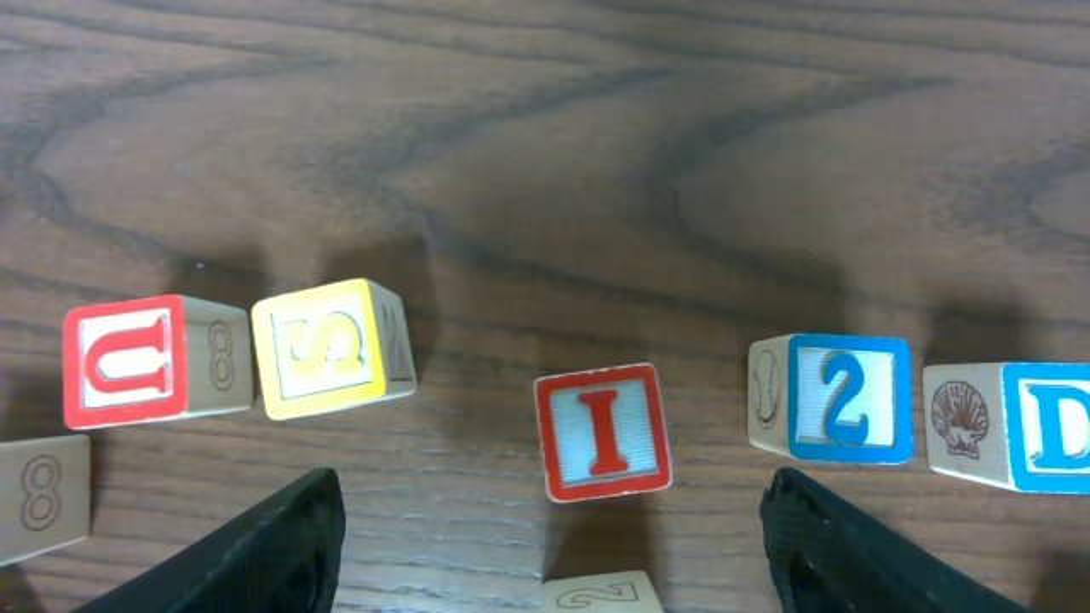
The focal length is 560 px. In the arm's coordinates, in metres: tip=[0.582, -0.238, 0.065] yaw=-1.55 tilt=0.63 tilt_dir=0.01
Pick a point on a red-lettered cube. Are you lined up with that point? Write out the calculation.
Red-lettered cube: pixel (600, 406)
Where the gripper would land, going straight down: (542, 476)
Error right in the image ≈ 0.013 m
Error up in the image ≈ 0.016 m
Image right, in the arm's axes = (cos(yaw), sin(yaw)) = (cos(-1.55), sin(-1.55)) = (0.021, -1.000)
Image up, in the arm's axes = (-sin(yaw), cos(yaw)) = (1.000, 0.021)
Move = error right × image right + error up × image up = 0.013 × (0.021, -1.000) + 0.016 × (1.000, 0.021) = (0.016, -0.013) m
Target = tip + move = (0.582, -0.238) + (0.016, -0.013) = (0.598, -0.251) m
Distance to move = √(0.016² + (-0.013)²) = 0.021 m
Lined up (within 0.02 m)? 0.021 ≥ 0.02, so no
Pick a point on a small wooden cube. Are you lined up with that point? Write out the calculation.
Small wooden cube: pixel (46, 462)
Where the gripper would land, going straight down: (542, 476)
Error right in the image ≈ -0.133 m
Error up in the image ≈ -0.001 m
Image right, in the arm's axes = (cos(yaw), sin(yaw)) = (cos(-1.55), sin(-1.55)) = (0.021, -1.000)
Image up, in the arm's axes = (-sin(yaw), cos(yaw)) = (1.000, 0.021)
Move = error right × image right + error up × image up = -0.133 × (0.021, -1.000) + (-0.001) × (1.000, 0.021) = (-0.004, 0.133) m
Target = tip + move = (0.582, -0.238) + (-0.004, 0.133) = (0.578, -0.105) m
Distance to move = √((-0.004)² + 0.133²) = 0.133 m
Lined up (within 0.02 m)? 0.133 ≥ 0.02, so no
